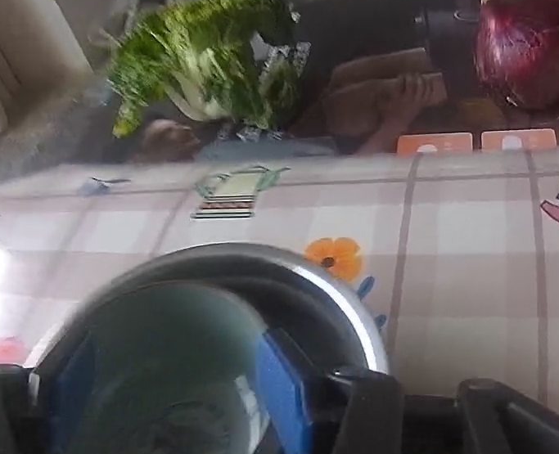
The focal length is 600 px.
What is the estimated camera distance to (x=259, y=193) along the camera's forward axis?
0.377 metres

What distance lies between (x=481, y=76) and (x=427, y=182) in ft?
0.426

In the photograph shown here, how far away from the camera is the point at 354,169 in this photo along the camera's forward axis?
0.381m

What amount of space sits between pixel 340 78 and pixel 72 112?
1.122m

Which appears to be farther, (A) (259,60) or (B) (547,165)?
(A) (259,60)

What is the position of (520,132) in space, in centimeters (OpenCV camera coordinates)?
(17.6, -6.5, 41.5)

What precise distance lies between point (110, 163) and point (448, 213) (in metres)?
0.318

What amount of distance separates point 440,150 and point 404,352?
0.199 metres

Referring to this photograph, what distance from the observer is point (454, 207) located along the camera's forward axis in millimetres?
322

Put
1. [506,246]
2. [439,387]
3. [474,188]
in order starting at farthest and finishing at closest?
[474,188] > [506,246] > [439,387]

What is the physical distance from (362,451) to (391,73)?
46.4 cm

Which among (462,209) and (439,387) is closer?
(439,387)

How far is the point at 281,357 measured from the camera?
10.6 centimetres

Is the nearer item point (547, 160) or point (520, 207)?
point (520, 207)

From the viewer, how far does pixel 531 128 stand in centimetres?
41.3

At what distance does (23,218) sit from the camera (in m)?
0.423

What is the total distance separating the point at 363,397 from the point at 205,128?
1.484 feet

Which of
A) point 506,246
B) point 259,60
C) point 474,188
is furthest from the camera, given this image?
point 259,60

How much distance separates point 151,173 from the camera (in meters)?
0.452

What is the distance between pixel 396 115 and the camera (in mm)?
466

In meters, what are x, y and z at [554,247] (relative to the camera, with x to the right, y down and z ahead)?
(0.138, 0.011, 0.284)

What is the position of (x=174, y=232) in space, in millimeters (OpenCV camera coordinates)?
(-63, 3, 366)

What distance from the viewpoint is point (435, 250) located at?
1.001 feet
